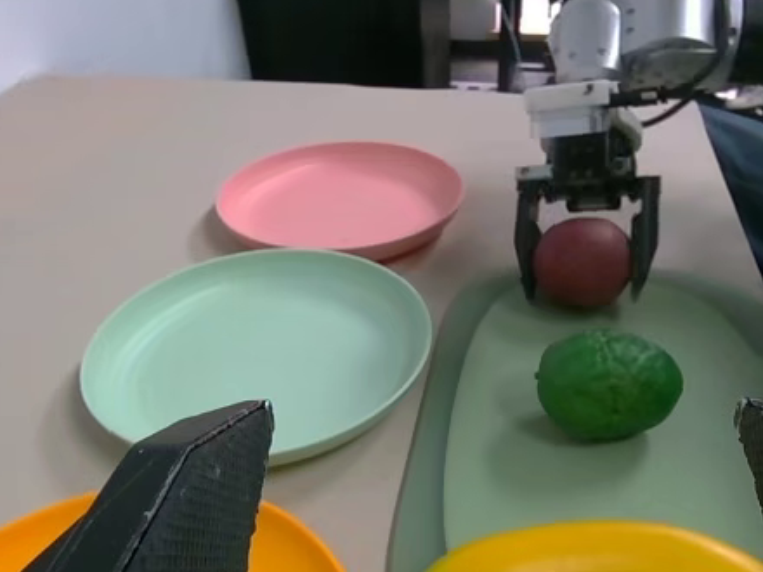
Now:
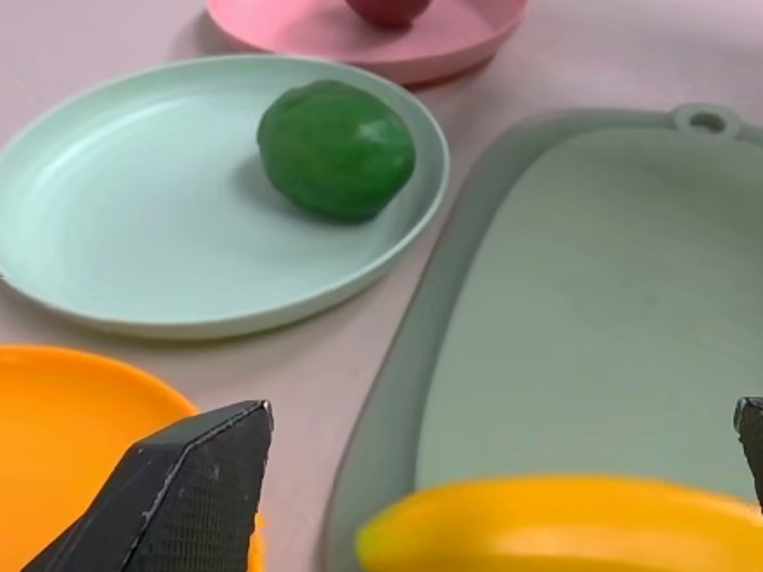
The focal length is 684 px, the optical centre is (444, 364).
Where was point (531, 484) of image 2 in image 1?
[529, 531]
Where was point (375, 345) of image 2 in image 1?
[397, 457]
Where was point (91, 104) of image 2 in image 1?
[145, 300]
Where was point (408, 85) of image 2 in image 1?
[381, 261]
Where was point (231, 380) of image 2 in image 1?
[297, 494]
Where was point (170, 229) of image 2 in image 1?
[225, 389]
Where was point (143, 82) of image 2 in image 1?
[181, 278]
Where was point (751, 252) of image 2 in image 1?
hidden
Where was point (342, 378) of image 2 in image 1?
[378, 483]
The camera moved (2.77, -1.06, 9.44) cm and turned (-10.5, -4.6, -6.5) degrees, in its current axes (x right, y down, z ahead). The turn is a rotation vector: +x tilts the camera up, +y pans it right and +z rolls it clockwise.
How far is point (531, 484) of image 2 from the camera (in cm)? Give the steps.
In image 1: (529, 531)
Lens distortion: small
Corrected for the turn = (529, 531) rotated by (10.5, 4.6, 6.5) degrees = (570, 415)
Parallax in y = 415 − 484 = -69 px
Pixels from centre = 415 − 364 = 51 px
Depth = (focal length × move down − pixels from centre × move ahead) / parallax = (684 × (-1.06) − 51 × 9.44) / (-69) = (-725.04 − 481.44) / (-69) = -1206.48 / (-69) = 17.5 cm
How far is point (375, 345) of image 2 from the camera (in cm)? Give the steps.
In image 1: (397, 457)
Lens distortion: small
Corrected for the turn = (397, 457) rotated by (10.5, 4.6, 6.5) degrees = (449, 328)
Parallax in x = 449 − 375 = 74 px
Pixels from centre = 449 − 444 = 5 px
Depth = (focal length × move right − pixels from centre × move ahead) / parallax = (684 × 2.77 − 5 × 9.44) / 74 = (1894.68 − 47.2) / 74 = 1847.48 / 74 = 25.0 cm
